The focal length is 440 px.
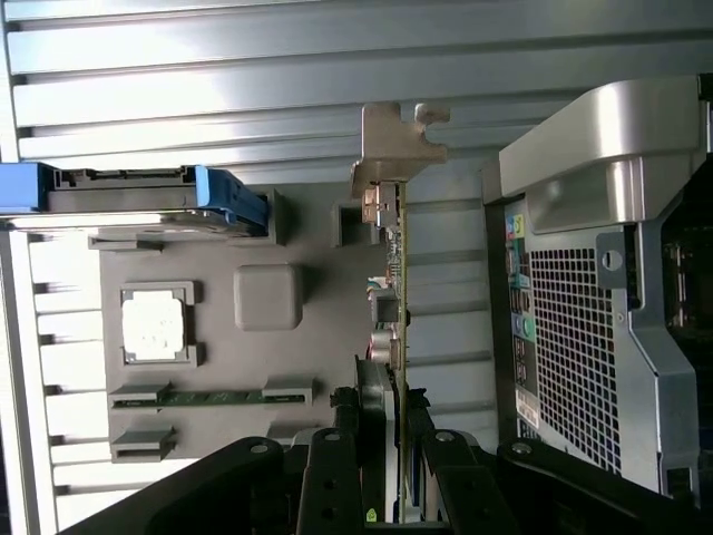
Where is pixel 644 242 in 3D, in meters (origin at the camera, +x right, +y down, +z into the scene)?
(0.126, -0.013, 0.189)

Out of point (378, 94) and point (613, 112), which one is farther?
point (378, 94)

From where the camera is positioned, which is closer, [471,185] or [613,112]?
[613,112]

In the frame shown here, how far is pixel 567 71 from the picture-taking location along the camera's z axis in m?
0.34

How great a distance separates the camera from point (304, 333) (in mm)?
336

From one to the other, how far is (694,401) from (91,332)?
0.38 metres

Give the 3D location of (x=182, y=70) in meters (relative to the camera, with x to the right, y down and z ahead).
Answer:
(-0.134, -0.156, 0.336)

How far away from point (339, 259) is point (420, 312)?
0.08m

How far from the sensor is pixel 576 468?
93 mm

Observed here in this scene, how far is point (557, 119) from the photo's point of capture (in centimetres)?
20.5

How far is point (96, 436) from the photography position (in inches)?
13.54

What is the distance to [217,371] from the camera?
1.098ft

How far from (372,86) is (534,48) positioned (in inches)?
5.08

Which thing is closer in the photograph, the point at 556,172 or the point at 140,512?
the point at 140,512

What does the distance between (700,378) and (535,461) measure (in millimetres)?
319

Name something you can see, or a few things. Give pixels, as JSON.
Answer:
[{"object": "gpu", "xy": [392, 279]}]

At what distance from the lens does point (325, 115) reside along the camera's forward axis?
33.7 centimetres

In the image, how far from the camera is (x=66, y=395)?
343 millimetres
